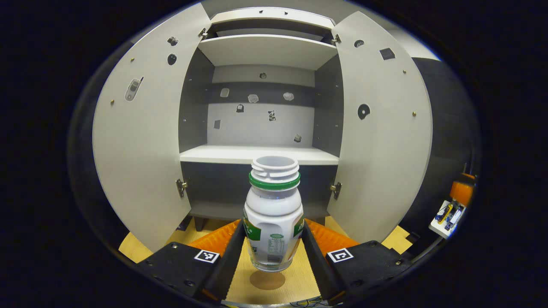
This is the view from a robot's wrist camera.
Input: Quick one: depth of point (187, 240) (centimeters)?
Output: 33
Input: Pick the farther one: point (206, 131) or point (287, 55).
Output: point (206, 131)
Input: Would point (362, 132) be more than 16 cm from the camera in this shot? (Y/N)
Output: Y
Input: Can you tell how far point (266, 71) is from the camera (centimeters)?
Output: 53
